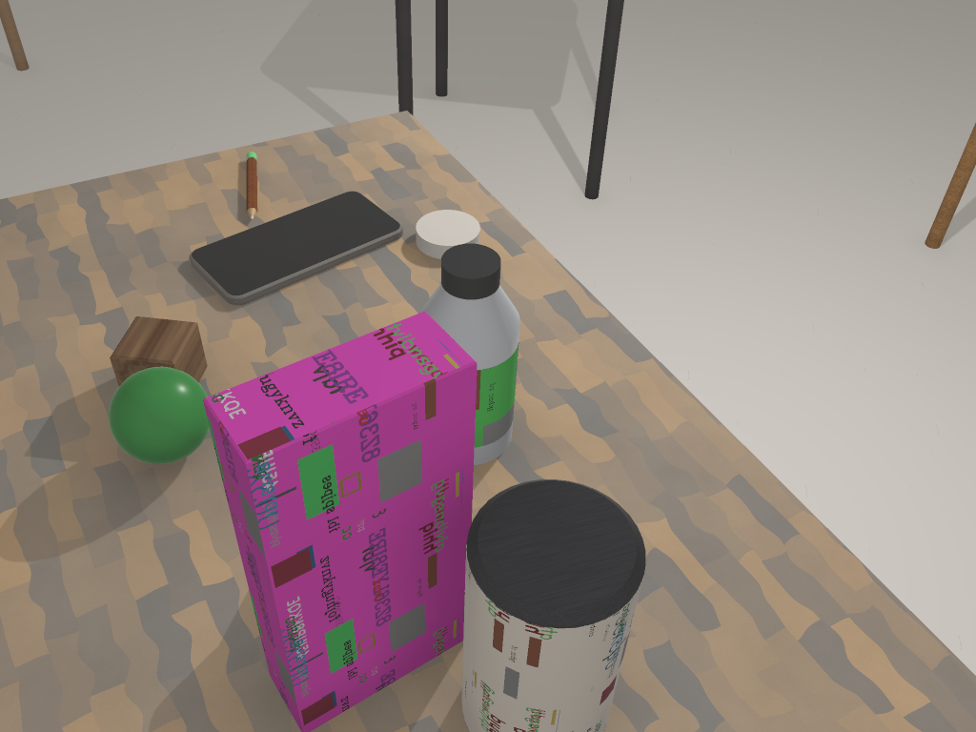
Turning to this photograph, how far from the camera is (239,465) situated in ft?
0.962

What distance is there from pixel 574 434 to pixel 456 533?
18.0cm

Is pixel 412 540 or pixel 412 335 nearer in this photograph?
pixel 412 335

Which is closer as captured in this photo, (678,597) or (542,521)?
(542,521)

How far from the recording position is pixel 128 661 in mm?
428

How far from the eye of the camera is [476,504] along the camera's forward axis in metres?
0.503

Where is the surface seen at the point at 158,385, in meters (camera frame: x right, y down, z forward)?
(-0.174, 0.010, 0.488)

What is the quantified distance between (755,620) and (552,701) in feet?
0.494

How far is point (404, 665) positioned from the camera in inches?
16.57

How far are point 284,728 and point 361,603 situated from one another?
0.277 ft

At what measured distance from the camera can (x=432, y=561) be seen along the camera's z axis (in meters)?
0.382

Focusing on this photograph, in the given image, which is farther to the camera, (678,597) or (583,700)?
(678,597)

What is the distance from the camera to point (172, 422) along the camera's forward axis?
1.593ft

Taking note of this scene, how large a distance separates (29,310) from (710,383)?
42.61 inches

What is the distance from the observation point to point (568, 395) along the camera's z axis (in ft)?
1.870

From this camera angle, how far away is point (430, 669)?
43.0cm

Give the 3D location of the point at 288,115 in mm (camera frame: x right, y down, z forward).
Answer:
(-450, -564, 2080)
